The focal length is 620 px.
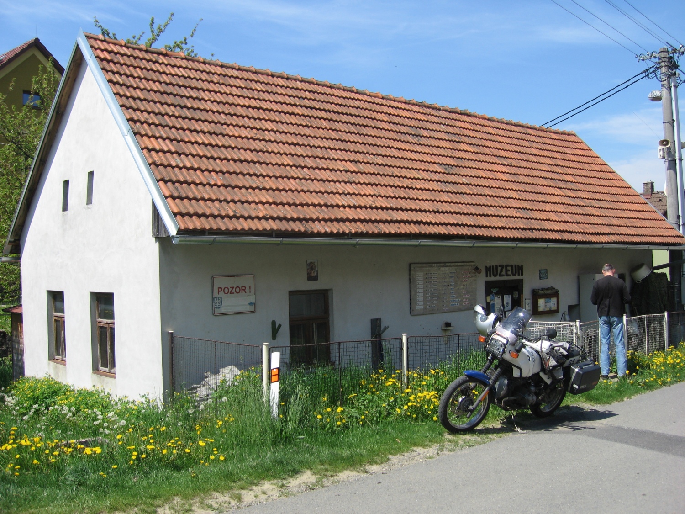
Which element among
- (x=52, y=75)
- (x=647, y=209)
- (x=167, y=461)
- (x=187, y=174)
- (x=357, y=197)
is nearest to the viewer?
(x=167, y=461)

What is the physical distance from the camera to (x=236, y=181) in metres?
9.33

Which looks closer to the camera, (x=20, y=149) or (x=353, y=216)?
(x=353, y=216)

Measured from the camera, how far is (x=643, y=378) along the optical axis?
10.4 m

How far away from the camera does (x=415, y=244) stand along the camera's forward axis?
1041 cm

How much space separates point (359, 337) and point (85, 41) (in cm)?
680

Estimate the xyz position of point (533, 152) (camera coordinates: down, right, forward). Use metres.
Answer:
(-2.78, 5.06, 16.36)

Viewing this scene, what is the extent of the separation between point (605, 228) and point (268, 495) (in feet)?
37.2

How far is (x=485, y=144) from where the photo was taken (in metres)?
15.4

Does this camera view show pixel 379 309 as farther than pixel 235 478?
Yes

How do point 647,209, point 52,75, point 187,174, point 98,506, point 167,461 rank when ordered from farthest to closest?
1. point 52,75
2. point 647,209
3. point 187,174
4. point 167,461
5. point 98,506

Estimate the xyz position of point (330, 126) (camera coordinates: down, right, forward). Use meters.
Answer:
(-2.60, -0.23, 12.30)

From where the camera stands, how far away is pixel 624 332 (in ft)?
34.1

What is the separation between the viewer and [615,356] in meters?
10.9

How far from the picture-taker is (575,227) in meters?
13.4

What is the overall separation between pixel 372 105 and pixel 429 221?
15.0ft

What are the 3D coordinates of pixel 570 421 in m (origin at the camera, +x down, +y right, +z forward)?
(2.13, 2.95, 8.00)

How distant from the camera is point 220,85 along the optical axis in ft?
38.3

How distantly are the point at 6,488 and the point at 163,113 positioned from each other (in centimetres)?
629

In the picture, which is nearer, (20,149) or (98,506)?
(98,506)

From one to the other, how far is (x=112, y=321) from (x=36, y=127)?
1112 cm

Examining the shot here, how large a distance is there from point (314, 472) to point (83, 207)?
711cm

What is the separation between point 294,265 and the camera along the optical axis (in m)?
9.66
